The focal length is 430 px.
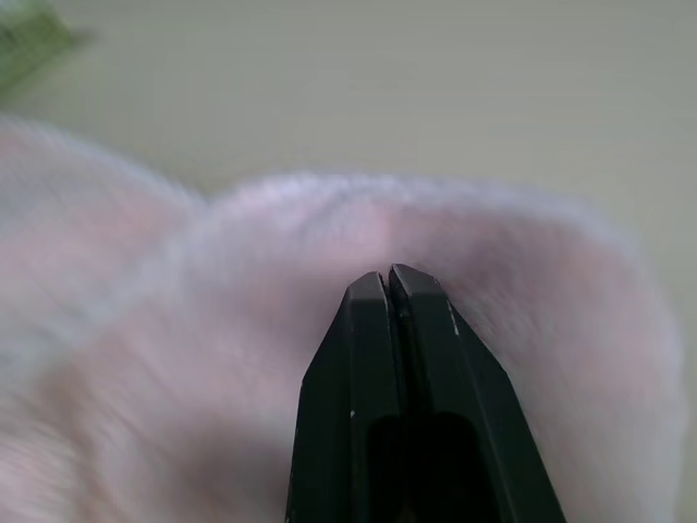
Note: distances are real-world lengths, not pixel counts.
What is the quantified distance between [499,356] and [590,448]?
20 mm

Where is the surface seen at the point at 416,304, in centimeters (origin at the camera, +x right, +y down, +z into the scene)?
(1.2, 0.7, 7.2)

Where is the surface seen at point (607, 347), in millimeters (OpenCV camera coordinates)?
(46, 15, 73)

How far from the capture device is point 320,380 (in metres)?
0.07

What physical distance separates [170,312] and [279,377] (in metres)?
0.03

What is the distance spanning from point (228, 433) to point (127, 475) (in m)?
0.02

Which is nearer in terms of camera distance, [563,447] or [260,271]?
[563,447]

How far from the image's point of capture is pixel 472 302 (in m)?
0.09

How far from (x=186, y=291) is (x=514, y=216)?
0.07m

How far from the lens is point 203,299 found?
94 mm

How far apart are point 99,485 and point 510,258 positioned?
87 mm

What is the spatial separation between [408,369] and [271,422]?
1.17 inches

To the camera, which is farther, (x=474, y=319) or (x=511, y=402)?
(x=474, y=319)

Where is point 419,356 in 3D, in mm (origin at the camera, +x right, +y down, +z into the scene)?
(12, 15, 65)

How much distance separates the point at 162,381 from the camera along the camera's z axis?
0.09m

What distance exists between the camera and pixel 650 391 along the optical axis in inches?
2.72

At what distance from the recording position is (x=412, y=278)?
0.257 ft

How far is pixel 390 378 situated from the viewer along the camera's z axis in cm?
6.2

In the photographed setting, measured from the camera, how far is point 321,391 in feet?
0.21

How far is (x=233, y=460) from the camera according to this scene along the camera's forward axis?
3.03 inches
